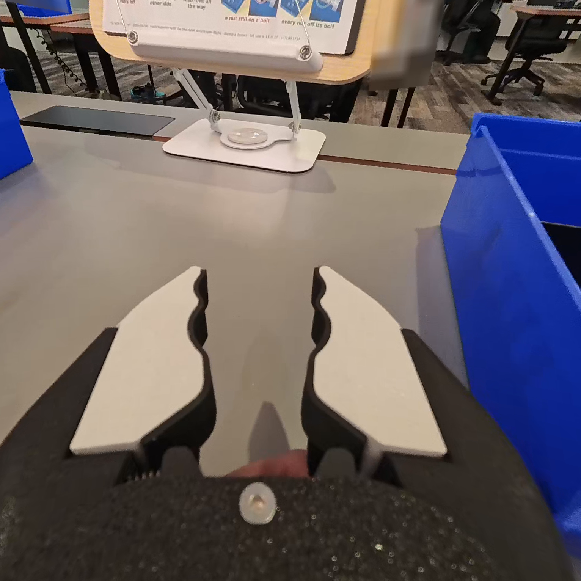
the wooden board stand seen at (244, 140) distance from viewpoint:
45 centimetres
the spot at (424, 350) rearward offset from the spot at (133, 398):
2 centimetres
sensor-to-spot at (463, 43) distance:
492 centimetres
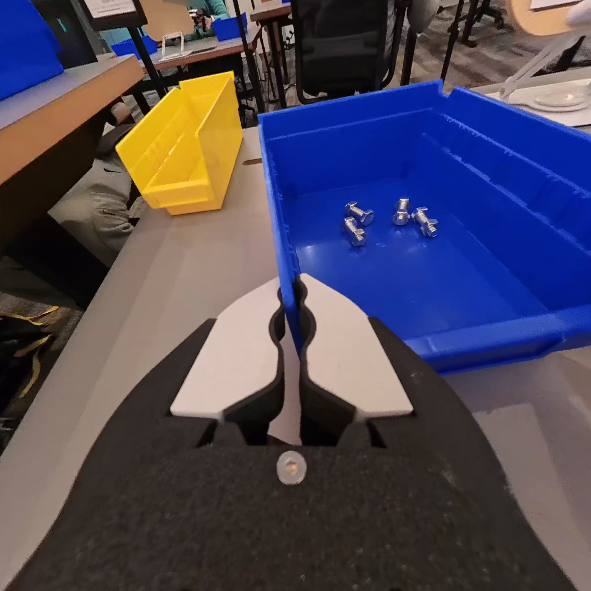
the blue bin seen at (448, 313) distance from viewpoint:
21 centimetres
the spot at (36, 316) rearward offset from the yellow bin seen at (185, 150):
96 centimetres
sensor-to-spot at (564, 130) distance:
17 centimetres
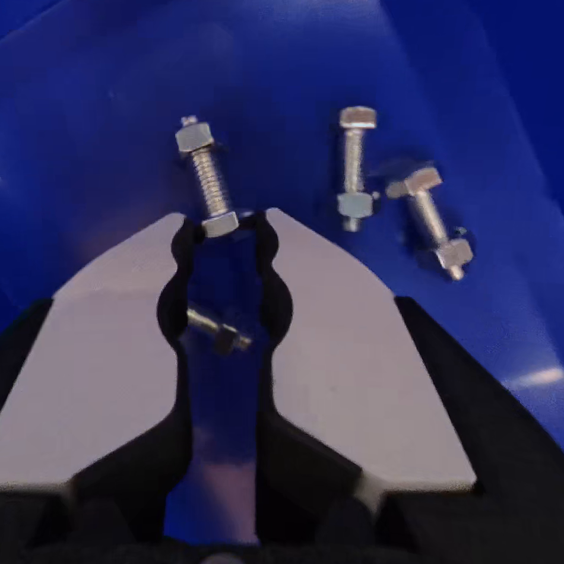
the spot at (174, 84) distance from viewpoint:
15 centimetres
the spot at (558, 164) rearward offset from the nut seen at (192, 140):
2 centimetres
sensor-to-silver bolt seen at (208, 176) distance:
13 centimetres
